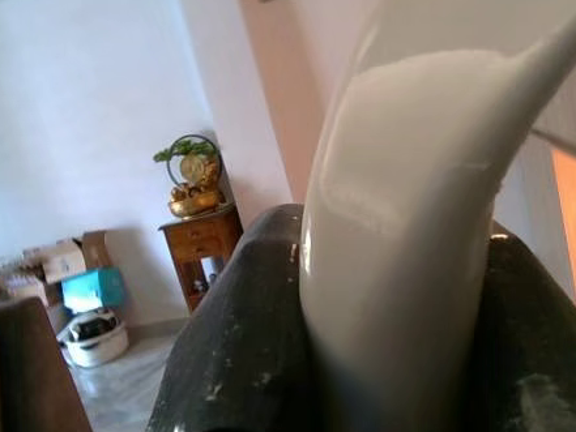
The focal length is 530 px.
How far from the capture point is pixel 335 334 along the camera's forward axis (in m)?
0.061

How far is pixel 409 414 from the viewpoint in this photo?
0.198 feet

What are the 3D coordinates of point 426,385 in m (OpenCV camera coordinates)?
(0.016, 0.019, 0.059)

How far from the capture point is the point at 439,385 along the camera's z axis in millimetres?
59

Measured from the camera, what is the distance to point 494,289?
0.063 metres

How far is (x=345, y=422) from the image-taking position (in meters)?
0.064

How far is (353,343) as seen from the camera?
0.059 metres

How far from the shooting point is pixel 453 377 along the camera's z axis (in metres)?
0.060

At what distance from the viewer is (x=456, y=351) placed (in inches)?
2.30

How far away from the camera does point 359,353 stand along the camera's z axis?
0.195 feet
